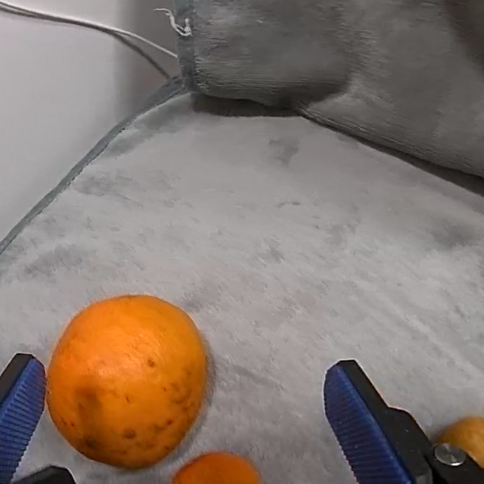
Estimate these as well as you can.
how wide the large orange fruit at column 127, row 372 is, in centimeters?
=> 6.2 centimeters
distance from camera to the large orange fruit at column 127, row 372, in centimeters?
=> 14.8 centimeters
